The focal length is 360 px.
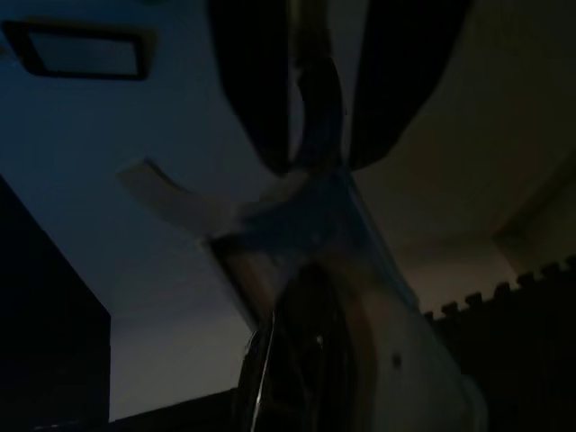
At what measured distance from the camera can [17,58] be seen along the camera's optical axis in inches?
12.98

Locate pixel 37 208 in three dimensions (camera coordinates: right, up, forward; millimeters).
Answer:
(-341, 18, 481)

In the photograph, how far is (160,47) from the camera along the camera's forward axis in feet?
1.15

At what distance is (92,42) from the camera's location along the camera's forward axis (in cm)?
33.1

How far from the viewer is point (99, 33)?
32.5 centimetres

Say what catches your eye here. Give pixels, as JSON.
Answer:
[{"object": "pale translucent tag", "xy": [305, 225]}, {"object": "dim wall", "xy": [116, 270]}]

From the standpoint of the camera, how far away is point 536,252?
0.81 m

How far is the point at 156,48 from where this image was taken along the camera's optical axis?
1.146 feet

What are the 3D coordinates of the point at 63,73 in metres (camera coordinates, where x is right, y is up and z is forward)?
(-0.222, 0.146, 0.350)

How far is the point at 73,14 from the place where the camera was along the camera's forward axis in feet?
1.01

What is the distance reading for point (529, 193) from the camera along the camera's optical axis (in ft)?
2.65
